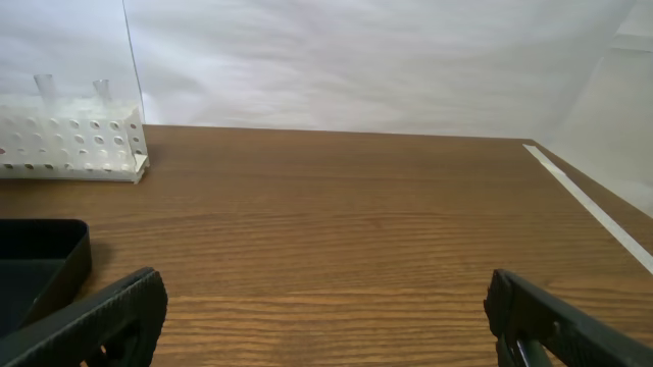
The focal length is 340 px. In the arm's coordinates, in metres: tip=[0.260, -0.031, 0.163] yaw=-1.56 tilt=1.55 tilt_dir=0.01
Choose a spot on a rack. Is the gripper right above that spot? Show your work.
Rack: pixel (66, 148)
Going straight down, the gripper lands: below the image
Error right in the image ≈ -0.315 m
Error up in the image ≈ 0.299 m
Image right, in the arm's axes = (cos(yaw), sin(yaw)) = (cos(-1.56), sin(-1.56)) = (0.011, -1.000)
Image up, in the arm's axes = (-sin(yaw), cos(yaw)) = (1.000, 0.011)
Move = error right × image right + error up × image up = -0.315 × (0.011, -1.000) + 0.299 × (1.000, 0.011) = (0.296, 0.318) m
Target = tip + move = (0.260, -0.031) + (0.296, 0.318) = (0.556, 0.287) m
Length of the move = √(0.296² + 0.318²) = 0.434 m
Lined up (within 0.02 m)? 0.434 ≥ 0.02, so no
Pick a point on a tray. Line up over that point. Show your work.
Tray: pixel (41, 260)
Going straight down, the gripper lands: below the image
Error right in the image ≈ -0.257 m
Error up in the image ≈ 0.161 m
Image right, in the arm's axes = (cos(yaw), sin(yaw)) = (cos(-1.56), sin(-1.56)) = (0.011, -1.000)
Image up, in the arm's axes = (-sin(yaw), cos(yaw)) = (1.000, 0.011)
Move = error right × image right + error up × image up = -0.257 × (0.011, -1.000) + 0.161 × (1.000, 0.011) = (0.158, 0.259) m
Target = tip + move = (0.260, -0.031) + (0.158, 0.259) = (0.418, 0.228) m
Length of the move = √(0.158² + 0.259²) = 0.303 m
Already lined up (within 0.02 m)? 0.303 ≥ 0.02, so no
